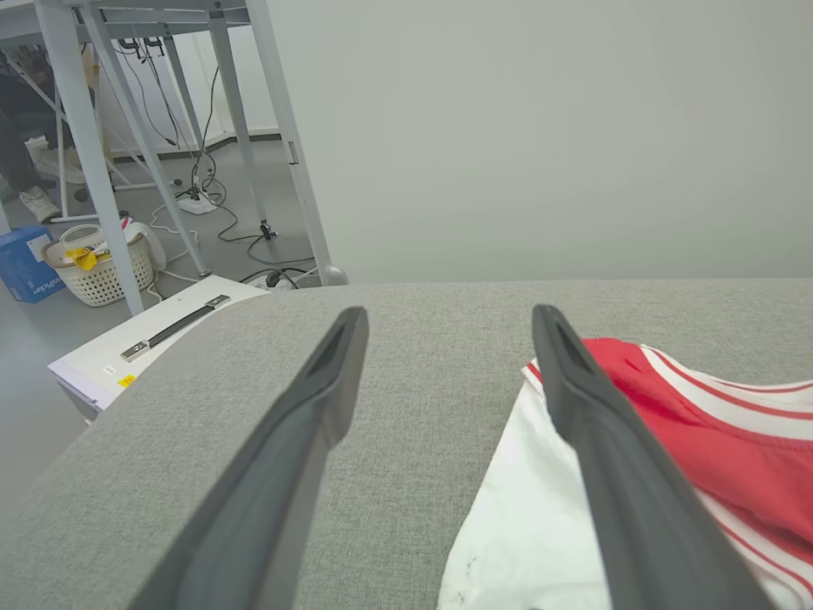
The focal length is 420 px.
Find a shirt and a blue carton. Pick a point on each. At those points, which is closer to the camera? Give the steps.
Shirt: pixel (782, 474), depth ~ 17.2 cm
Blue carton: pixel (20, 263), depth ~ 103.8 cm
Compare the depths: 17.2 < 103.8
Answer: shirt
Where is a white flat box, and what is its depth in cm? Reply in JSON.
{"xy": [146, 340], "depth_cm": 64.5}
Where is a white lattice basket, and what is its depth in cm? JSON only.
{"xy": [99, 272], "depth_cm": 99.0}
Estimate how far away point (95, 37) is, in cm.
89.2
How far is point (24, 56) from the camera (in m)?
1.404
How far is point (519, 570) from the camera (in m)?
0.168
